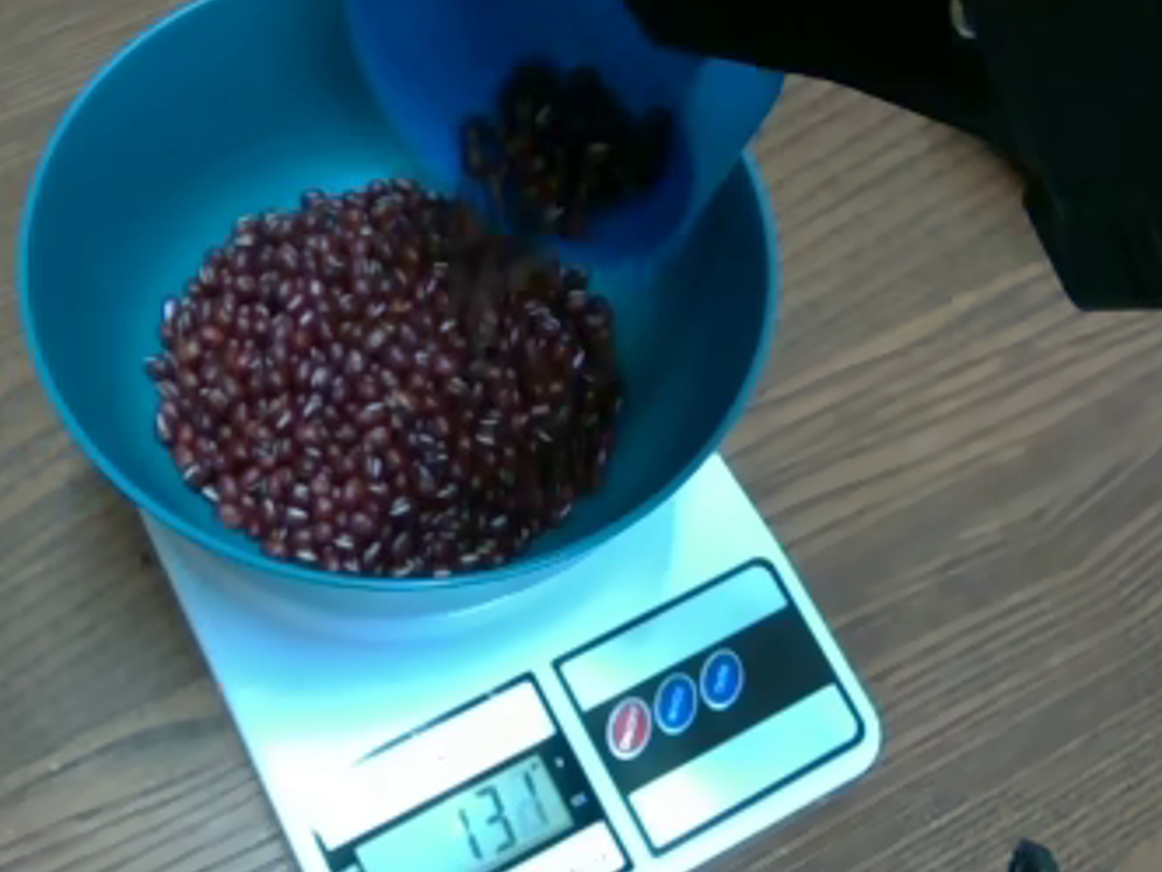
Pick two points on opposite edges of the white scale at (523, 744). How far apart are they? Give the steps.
True size ≈ 15.1 cm
Opposite edges: (263, 782), (775, 539)
Apparent size = √((775 − 263)² + (782 − 539)²) = 567 px
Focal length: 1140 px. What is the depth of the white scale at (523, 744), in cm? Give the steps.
Depth = focal length × true size / apparent size = 1140 × 15.1 / 567 = 30.4 cm
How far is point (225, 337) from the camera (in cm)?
29.3
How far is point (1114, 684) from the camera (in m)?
0.322
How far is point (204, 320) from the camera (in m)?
0.296
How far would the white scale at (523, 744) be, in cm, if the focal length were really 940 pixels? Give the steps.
Depth = focal length × true size / apparent size = 940 × 15.1 / 567 = 25.0 cm
